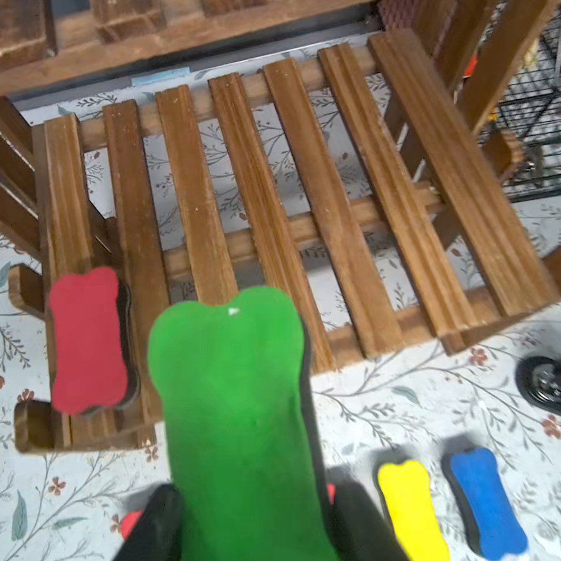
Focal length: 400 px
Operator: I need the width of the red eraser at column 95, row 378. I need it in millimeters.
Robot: 38
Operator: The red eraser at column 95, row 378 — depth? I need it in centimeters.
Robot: 20.0
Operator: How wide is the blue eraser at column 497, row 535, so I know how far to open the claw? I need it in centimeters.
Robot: 3.5
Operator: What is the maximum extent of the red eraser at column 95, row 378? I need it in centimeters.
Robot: 6.7
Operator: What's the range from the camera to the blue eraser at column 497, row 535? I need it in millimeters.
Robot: 292
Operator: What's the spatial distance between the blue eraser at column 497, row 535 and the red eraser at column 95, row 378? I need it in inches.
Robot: 12.0
